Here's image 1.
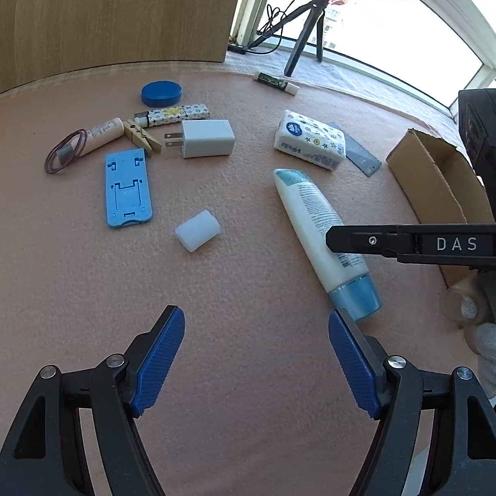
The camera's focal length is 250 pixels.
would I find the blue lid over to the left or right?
Left

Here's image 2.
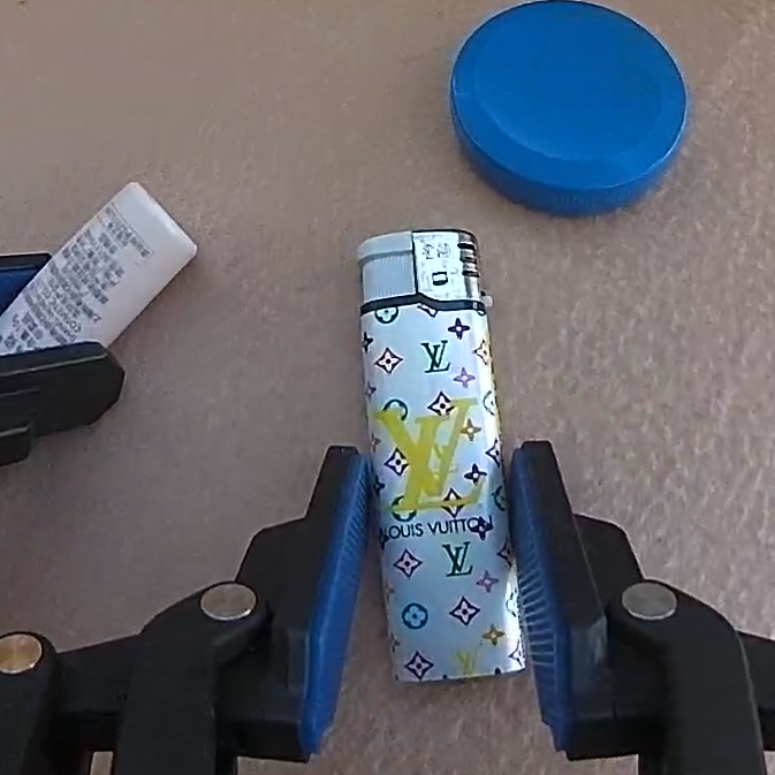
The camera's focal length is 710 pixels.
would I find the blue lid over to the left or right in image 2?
Right

